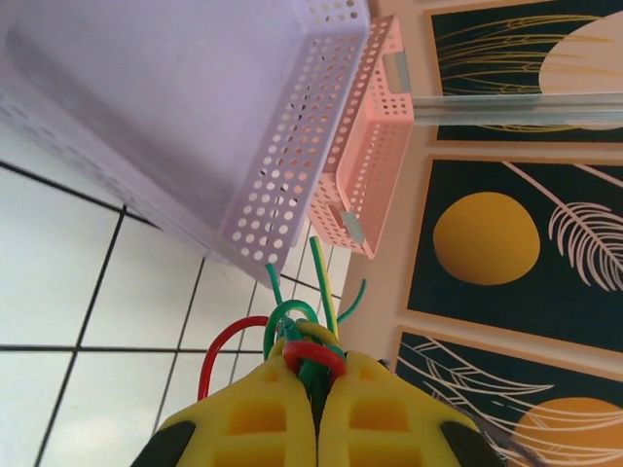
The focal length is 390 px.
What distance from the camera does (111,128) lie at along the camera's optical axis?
0.263m

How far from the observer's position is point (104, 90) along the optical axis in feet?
0.833

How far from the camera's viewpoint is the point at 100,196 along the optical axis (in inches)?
10.40

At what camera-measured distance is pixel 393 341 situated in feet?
2.351

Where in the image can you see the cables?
[311, 356]

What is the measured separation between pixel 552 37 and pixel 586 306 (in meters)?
0.422

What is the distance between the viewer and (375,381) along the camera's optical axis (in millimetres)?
77

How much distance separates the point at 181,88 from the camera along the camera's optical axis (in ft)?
1.021

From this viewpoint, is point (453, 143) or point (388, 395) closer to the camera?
point (388, 395)

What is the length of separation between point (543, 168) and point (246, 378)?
2.532 ft

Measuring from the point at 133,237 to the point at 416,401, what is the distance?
272mm

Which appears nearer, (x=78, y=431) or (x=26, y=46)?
(x=26, y=46)

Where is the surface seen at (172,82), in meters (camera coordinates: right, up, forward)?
(-0.109, 0.122, 0.304)

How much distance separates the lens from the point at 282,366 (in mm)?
85

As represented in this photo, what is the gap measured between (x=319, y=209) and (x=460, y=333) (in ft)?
1.207

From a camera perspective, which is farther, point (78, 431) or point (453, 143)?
point (453, 143)

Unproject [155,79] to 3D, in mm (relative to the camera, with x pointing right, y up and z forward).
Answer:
(-116, 118, 288)

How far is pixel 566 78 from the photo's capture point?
25.46 inches
